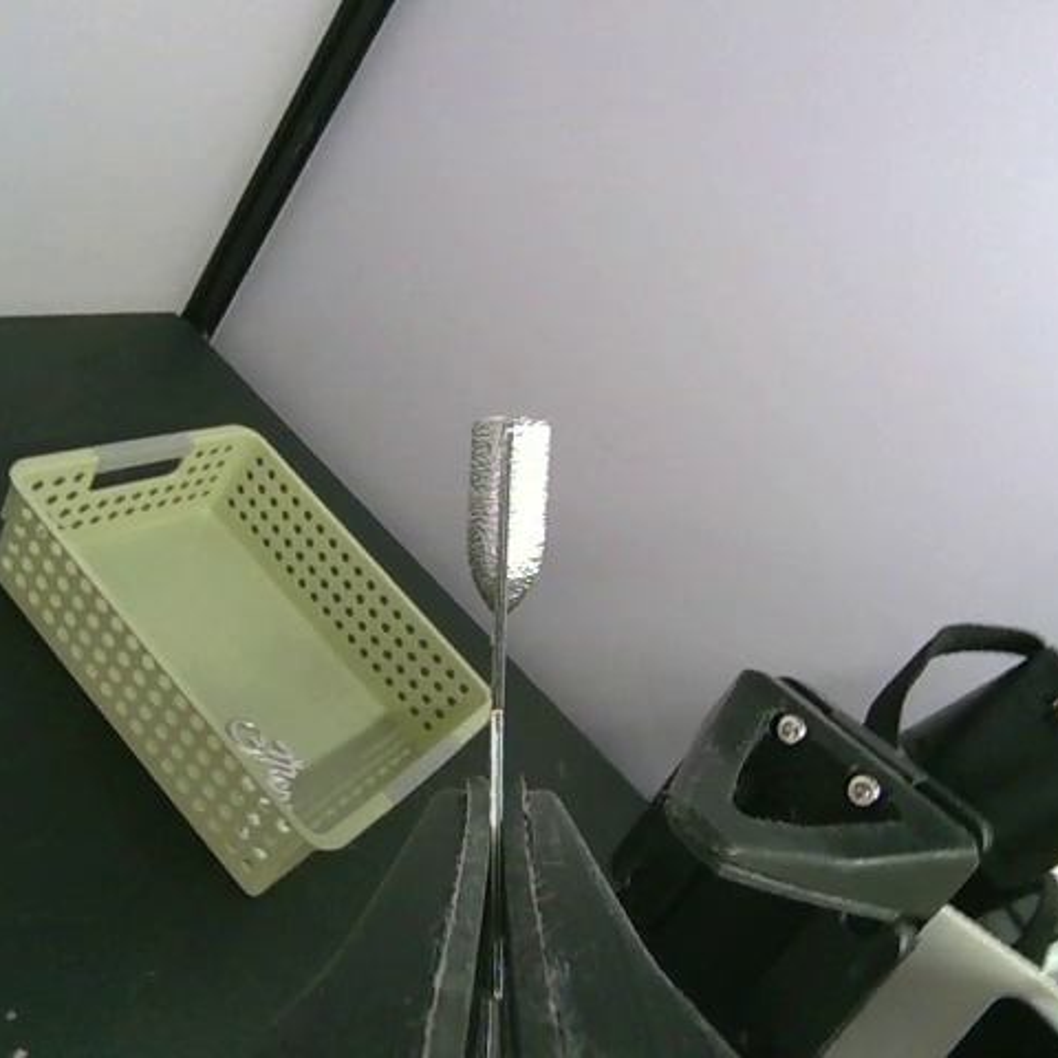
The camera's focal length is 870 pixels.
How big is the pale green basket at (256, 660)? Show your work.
Actual size ~ 29.4 cm
Edges: (92, 448), (384, 813)
Apparent size = sqrt((384 - 92)**2 + (813 - 448)**2) = 467 px
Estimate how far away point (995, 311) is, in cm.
63.5
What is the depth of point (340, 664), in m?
0.67
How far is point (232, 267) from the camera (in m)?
0.89
